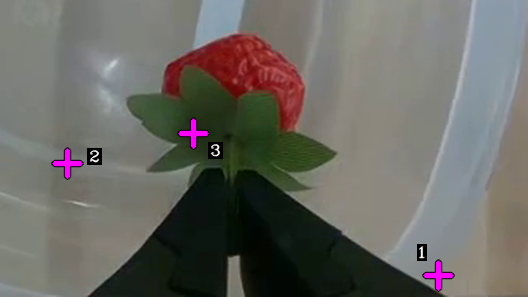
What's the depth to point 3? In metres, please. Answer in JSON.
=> {"value_m": 0.121}
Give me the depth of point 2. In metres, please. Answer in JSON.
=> {"value_m": 0.148}
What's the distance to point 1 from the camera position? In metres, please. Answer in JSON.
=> {"value_m": 0.167}
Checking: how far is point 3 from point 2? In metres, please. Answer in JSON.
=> {"value_m": 0.051}
